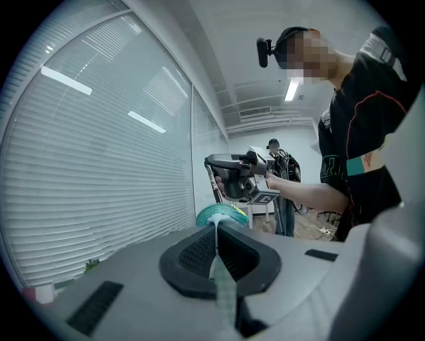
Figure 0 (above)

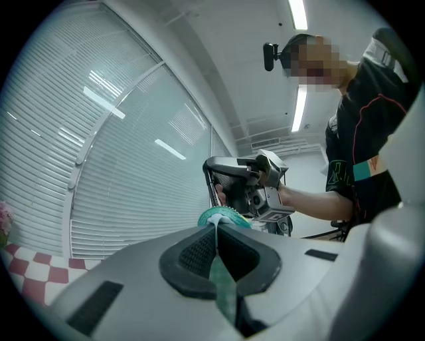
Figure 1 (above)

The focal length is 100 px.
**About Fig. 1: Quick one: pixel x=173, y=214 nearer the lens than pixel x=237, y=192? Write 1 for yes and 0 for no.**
0

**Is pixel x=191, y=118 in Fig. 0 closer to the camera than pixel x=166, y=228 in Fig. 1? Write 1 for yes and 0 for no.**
0

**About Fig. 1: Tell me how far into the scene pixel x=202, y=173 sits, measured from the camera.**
Roughly 1.07 meters.

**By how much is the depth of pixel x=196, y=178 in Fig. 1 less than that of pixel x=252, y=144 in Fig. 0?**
2.00 meters.

